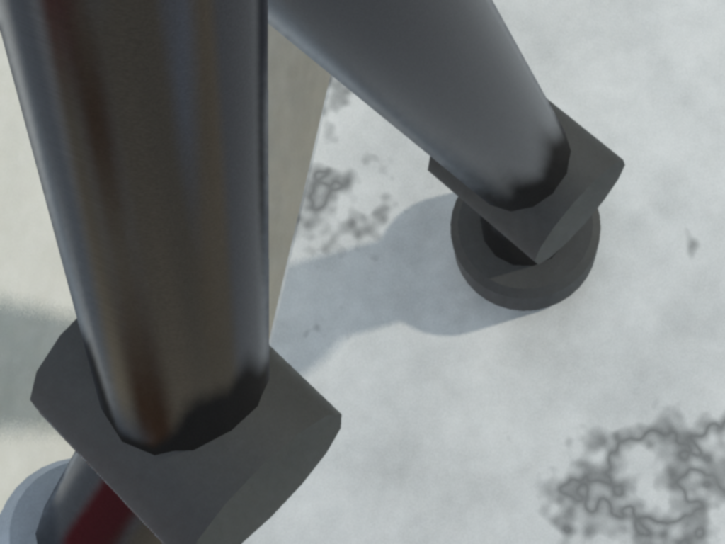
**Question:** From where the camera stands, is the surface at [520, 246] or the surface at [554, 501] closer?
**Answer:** surface at [520, 246]

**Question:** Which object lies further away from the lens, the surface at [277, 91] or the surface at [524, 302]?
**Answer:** surface at [277, 91]

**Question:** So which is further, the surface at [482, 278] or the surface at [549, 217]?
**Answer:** surface at [482, 278]

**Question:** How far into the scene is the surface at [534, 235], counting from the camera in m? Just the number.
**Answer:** 0.469

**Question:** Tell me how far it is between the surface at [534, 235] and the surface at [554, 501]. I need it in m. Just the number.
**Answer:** 0.165

